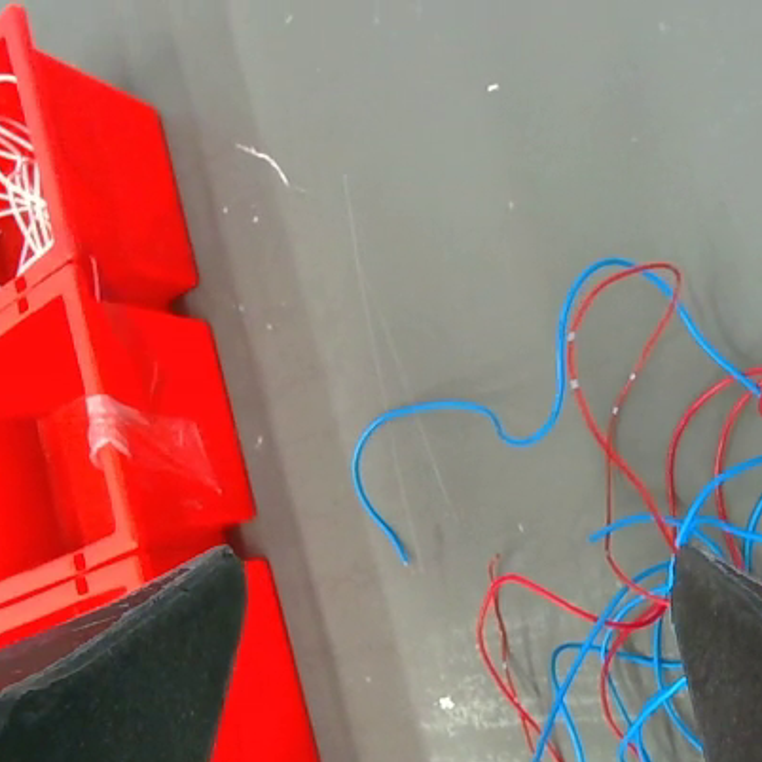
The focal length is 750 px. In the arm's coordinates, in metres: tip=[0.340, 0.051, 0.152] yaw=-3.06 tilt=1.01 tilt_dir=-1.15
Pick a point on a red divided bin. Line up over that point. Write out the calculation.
Red divided bin: pixel (103, 162)
Where the gripper would land: (640, 534)
Error right in the image ~ -0.232 m
Error up in the image ~ 0.166 m
Image right, in the arm's axes = (cos(yaw), sin(yaw)) = (cos(-3.06), sin(-3.06)) = (-0.997, -0.082)
Image up, in the arm's axes = (-sin(yaw), cos(yaw)) = (0.082, -0.997)
Move = error right * image right + error up * image up = -0.232 * (-0.997, -0.082) + 0.166 * (0.082, -0.997) = (0.245, -0.146) m
Goal = tip + move = (0.340, 0.051) + (0.245, -0.146) = (0.585, -0.095) m
Distance to move = sqrt(0.245**2 + (-0.146)**2) = 0.285 m
Lined up already (within 0.02 m)? 0.285 >= 0.02, so no
